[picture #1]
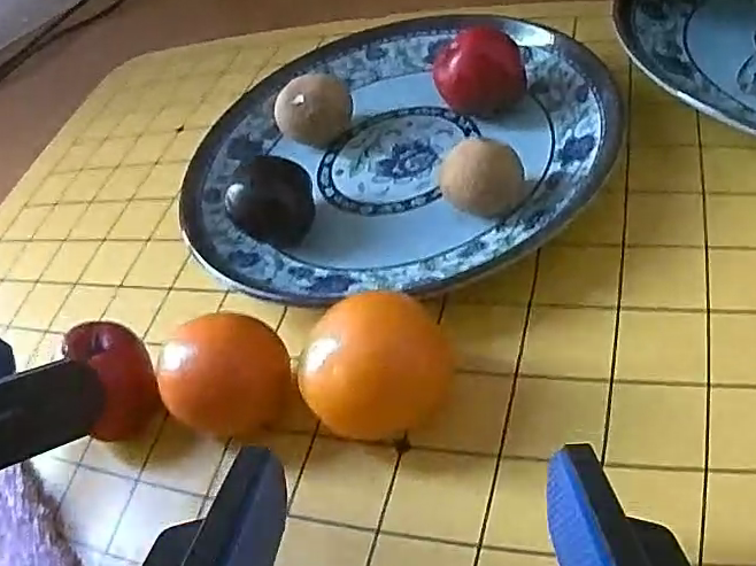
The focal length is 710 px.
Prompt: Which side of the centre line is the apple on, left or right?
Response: left

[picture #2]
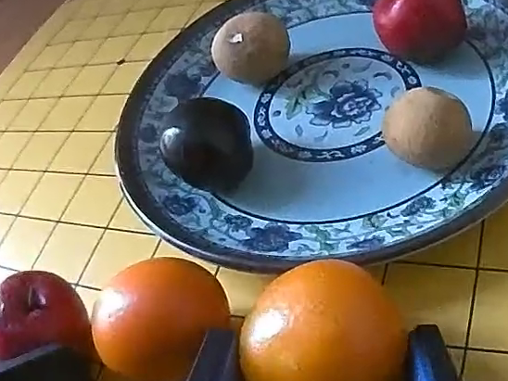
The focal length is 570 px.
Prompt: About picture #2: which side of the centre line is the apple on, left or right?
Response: right

